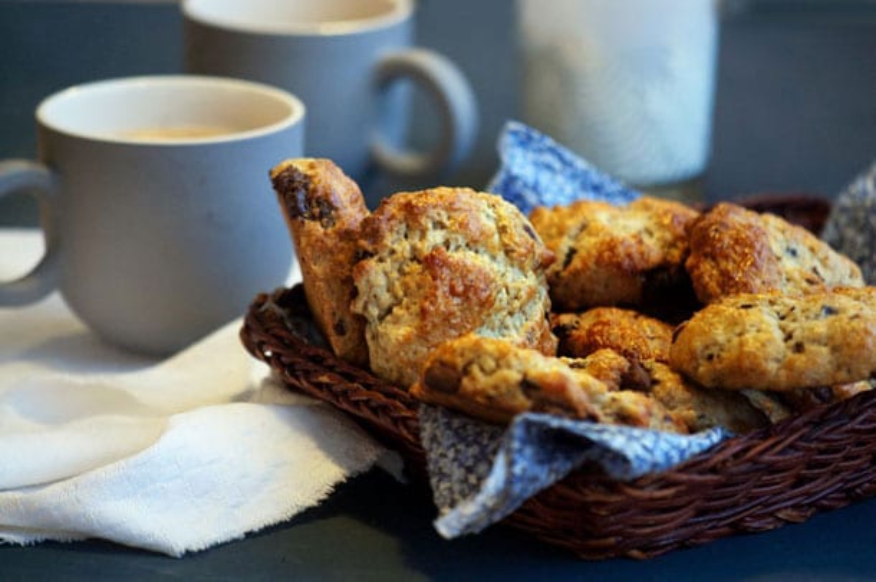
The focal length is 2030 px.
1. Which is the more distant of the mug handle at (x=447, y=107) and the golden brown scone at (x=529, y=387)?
the mug handle
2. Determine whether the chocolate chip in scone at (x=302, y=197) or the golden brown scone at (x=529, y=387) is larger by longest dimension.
the golden brown scone
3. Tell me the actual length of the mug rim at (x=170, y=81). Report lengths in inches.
roughly 3.9 inches
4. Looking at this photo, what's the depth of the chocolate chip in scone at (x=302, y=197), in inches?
roughly 25.6 inches
